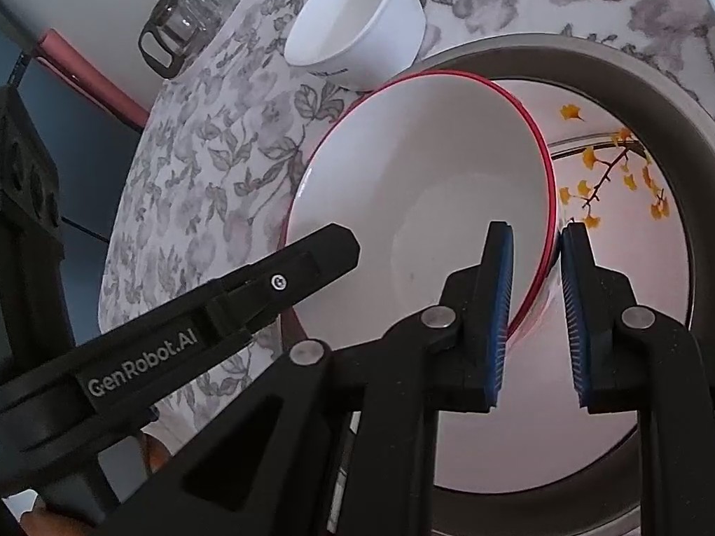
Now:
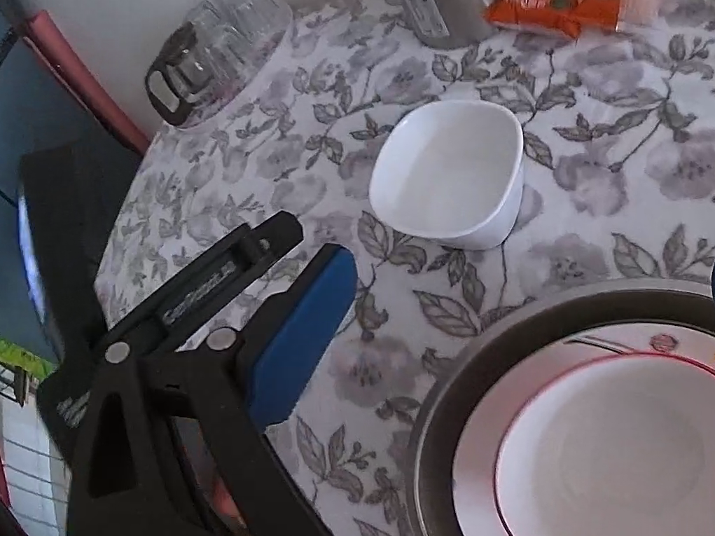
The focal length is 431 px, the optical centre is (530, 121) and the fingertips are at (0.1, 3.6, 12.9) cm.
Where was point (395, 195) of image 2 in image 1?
[315, 48]
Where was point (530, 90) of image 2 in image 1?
out of view
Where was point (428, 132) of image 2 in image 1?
out of view
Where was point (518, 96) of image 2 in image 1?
out of view
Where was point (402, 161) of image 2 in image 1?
[322, 21]
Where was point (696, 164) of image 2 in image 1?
out of view
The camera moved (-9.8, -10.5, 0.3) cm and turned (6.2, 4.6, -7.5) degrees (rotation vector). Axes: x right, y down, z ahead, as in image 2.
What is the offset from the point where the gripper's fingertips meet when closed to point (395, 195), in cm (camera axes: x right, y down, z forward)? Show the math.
Match in image 1: (315, 48)
Lens distortion: too large to triangulate
Estimated depth ≈ 31.0 cm
Right of the camera ≈ -10.2 cm
Down from the camera ≈ 5.5 cm
From the fingertips = (right, down, depth) - fingertips = (-10.2, 5.5, 31.0) - (0.1, 3.6, 12.9) = (-10.3, 1.9, 18.1) cm
Between the fingers? no
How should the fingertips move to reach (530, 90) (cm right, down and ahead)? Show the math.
Match in image 1: out of view, so can't triangulate
Estimated depth ≈ 38.5 cm
Right of the camera = (x - centre x) * depth / focal length = (530 - 530) * 38.5 / 431 = 0.0 cm
Down from the camera = (y - centre y) * depth / focal length = (90 - 121) * 38.5 / 431 = -2.8 cm
From the fingertips = (right, down, depth) - fingertips = (0.0, -2.8, 38.5) - (0.1, 3.6, 12.9) = (-0.1, -6.4, 25.6) cm
Between the fingers? no
